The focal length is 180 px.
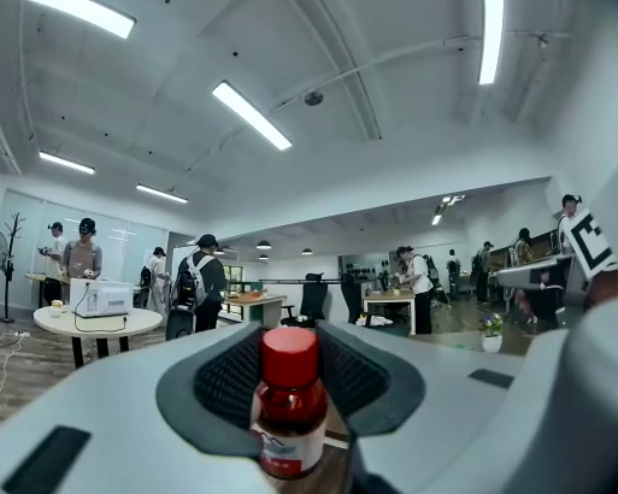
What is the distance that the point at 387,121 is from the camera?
8.210ft

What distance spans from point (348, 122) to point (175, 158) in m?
3.715

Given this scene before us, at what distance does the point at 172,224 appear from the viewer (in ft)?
14.160

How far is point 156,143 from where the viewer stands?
2.606 m

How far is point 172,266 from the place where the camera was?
3.493 metres

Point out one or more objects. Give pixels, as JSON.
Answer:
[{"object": "small bottle", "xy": [292, 390]}, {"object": "label", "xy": [286, 453]}]

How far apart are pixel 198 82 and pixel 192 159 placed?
2.014 metres

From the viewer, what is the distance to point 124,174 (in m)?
3.076

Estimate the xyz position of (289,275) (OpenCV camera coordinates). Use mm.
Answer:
(-672, 1008, 6377)

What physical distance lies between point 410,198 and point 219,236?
14.948ft

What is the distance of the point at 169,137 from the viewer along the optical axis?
2.565 m

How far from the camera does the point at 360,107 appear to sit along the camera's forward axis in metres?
2.252

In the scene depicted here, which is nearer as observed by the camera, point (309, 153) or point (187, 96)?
point (187, 96)

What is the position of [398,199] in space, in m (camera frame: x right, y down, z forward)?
(1.403, -0.726, 2.677)

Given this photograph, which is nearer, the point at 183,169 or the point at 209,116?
the point at 209,116

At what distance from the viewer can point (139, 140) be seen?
93.45 inches

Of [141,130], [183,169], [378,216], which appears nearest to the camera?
[141,130]

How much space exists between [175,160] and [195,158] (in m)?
0.518
